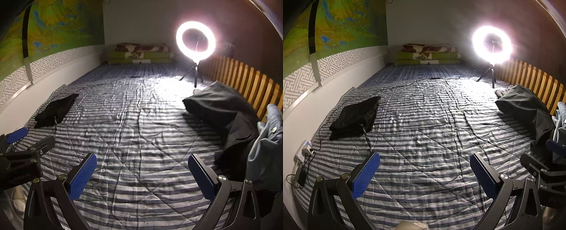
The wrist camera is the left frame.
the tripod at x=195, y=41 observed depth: 48.7 centimeters.
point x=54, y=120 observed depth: 37.0 centimeters.
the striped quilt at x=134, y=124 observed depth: 37.4 centimeters.
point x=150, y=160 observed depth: 26.2 centimeters.
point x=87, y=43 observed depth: 90.3 centimeters.
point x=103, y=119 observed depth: 39.7 centimeters.
